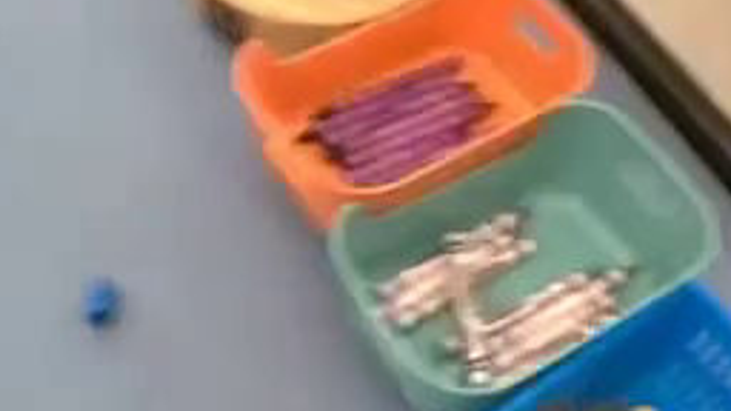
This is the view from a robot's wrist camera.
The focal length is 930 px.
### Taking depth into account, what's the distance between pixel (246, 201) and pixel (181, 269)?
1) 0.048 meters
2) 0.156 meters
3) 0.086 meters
1

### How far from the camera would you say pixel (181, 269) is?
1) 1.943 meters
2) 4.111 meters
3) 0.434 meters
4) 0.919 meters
3

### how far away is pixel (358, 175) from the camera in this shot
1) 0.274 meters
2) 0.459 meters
2

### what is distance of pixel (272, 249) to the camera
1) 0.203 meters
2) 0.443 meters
2

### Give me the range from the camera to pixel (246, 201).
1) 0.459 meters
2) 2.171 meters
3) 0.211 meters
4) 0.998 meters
1

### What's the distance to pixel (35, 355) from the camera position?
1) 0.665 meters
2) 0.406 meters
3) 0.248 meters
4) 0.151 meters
2

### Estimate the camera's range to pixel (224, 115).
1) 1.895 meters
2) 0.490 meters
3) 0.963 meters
2

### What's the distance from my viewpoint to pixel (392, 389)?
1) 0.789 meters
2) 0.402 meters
2

